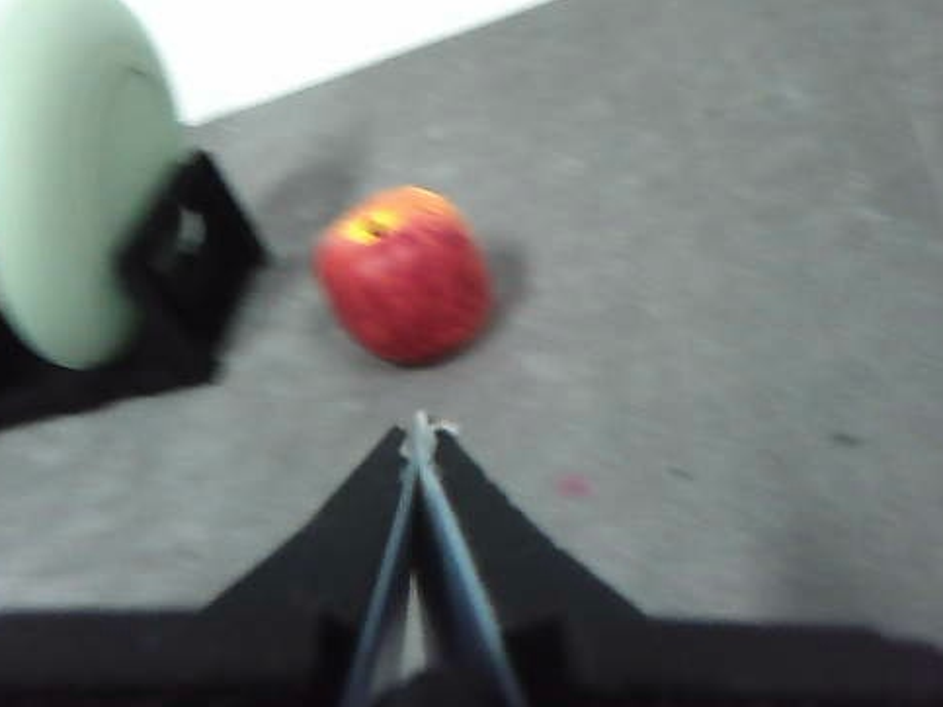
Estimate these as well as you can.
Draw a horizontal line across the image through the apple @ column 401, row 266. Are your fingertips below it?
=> yes
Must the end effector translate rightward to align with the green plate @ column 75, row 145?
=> no
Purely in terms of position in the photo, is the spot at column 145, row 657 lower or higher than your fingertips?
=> lower
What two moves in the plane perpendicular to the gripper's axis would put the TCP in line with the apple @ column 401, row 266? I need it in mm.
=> 10 millimetres left, then 56 millimetres down
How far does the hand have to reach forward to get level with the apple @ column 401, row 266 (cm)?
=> 22.4 centimetres
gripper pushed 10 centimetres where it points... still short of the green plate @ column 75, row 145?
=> yes
